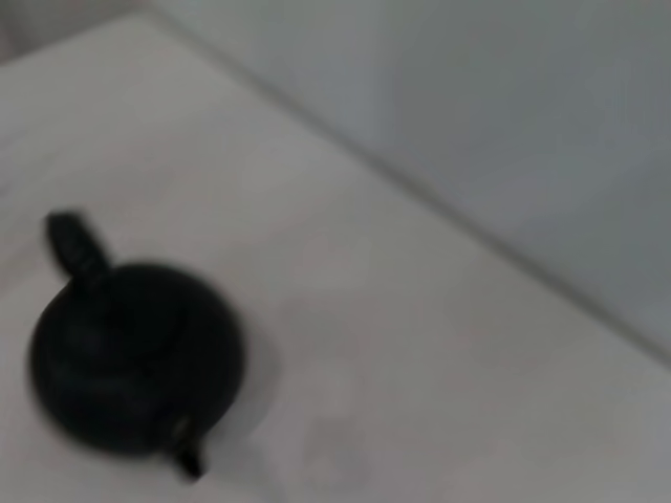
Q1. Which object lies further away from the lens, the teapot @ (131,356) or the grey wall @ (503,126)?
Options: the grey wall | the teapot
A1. the grey wall

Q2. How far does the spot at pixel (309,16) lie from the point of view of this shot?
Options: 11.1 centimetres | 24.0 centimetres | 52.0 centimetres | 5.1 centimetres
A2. 52.0 centimetres

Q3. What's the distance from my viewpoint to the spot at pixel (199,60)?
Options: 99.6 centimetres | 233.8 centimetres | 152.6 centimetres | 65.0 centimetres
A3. 65.0 centimetres

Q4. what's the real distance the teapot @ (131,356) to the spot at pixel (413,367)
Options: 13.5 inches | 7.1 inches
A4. 7.1 inches

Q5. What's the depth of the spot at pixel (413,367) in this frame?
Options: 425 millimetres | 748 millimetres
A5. 425 millimetres

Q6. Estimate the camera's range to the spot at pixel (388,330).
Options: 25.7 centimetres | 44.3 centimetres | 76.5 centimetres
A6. 44.3 centimetres

